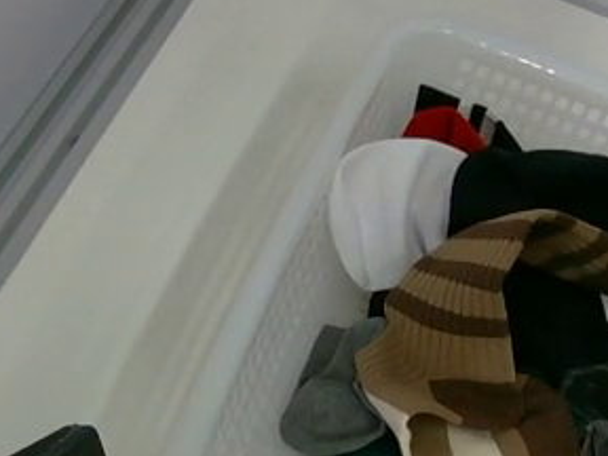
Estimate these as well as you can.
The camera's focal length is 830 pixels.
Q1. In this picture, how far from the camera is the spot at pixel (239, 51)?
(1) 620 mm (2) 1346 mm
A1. (1)

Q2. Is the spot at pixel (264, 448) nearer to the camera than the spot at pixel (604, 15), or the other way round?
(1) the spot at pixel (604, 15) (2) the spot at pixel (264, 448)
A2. (2)

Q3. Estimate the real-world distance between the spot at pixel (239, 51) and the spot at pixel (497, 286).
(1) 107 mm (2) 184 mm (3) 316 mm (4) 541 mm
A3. (3)

